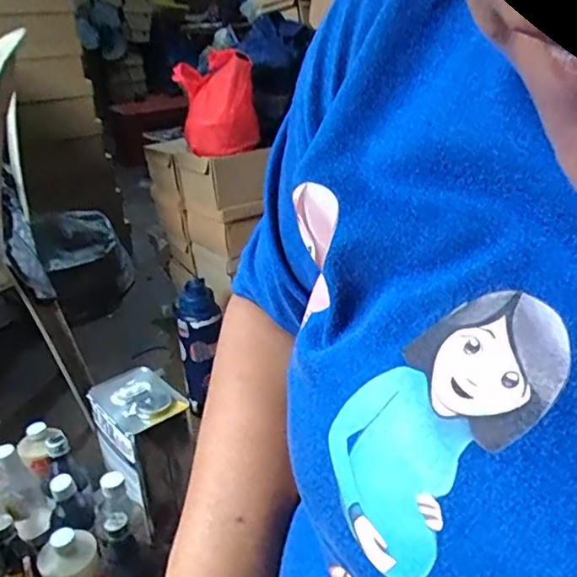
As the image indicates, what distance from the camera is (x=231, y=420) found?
319 mm

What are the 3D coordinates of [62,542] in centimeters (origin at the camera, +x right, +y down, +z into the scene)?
(-29.3, 32.9, 74.0)

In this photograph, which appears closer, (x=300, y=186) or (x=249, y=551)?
(x=300, y=186)

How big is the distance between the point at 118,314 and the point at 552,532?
163.6 centimetres

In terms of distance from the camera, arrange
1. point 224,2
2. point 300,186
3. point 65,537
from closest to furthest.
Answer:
point 300,186
point 65,537
point 224,2

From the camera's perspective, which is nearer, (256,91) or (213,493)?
(213,493)

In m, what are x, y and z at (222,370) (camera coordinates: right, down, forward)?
(-0.040, 0.050, 0.345)

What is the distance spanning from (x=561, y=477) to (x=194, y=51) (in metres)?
2.870

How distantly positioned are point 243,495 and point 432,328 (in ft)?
0.519

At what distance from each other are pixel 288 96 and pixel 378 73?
107.5cm

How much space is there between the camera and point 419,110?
198 mm

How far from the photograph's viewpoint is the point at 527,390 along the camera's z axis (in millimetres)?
153

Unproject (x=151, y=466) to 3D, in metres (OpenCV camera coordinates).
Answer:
(-0.208, 0.270, 0.868)

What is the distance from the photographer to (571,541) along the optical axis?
127 millimetres

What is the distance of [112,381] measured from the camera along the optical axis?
935 millimetres

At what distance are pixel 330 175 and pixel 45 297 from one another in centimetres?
96.2

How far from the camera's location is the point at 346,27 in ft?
0.752

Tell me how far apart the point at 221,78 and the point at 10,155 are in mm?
411

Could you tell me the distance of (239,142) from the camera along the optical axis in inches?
43.41

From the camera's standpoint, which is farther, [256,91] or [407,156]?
[256,91]

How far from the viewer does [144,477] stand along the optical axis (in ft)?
2.841

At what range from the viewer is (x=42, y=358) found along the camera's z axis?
1.419m

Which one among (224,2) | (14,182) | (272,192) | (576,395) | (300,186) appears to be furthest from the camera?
(224,2)
